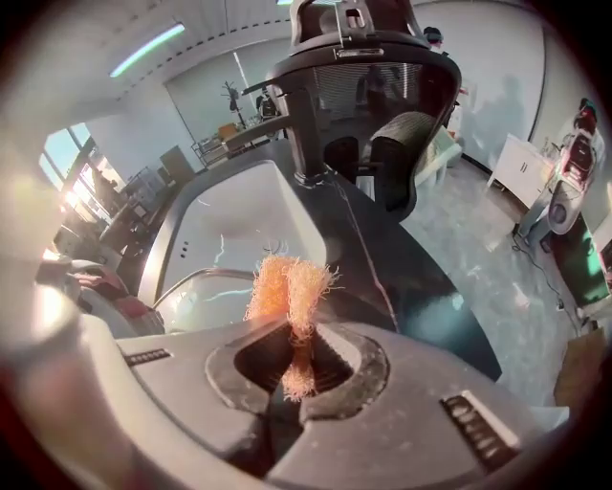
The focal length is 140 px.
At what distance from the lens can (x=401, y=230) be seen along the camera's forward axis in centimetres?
16.1

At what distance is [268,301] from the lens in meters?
0.110

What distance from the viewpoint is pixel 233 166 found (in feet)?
1.512

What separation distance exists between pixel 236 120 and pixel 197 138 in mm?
1037

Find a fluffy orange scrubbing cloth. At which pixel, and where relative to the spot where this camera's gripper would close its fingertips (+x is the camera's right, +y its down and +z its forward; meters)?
[286,286], offset (-0.008, -0.018, 0.003)

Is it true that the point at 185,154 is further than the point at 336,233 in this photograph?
Yes

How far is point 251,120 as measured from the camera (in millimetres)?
2732

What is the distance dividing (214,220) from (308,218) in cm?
34.0

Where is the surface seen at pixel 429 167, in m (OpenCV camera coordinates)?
(0.539, -0.319, 0.469)

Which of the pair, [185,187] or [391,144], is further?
[185,187]

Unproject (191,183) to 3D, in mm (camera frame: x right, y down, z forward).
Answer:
(-473, -243, 486)

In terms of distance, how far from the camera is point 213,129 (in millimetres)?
2534

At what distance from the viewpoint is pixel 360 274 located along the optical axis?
142 mm

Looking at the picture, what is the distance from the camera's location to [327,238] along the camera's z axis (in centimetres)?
17.7

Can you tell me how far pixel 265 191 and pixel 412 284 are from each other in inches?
16.63

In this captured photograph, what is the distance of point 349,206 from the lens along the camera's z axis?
203mm

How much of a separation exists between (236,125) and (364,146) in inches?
145.56

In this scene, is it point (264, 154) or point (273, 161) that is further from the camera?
point (264, 154)
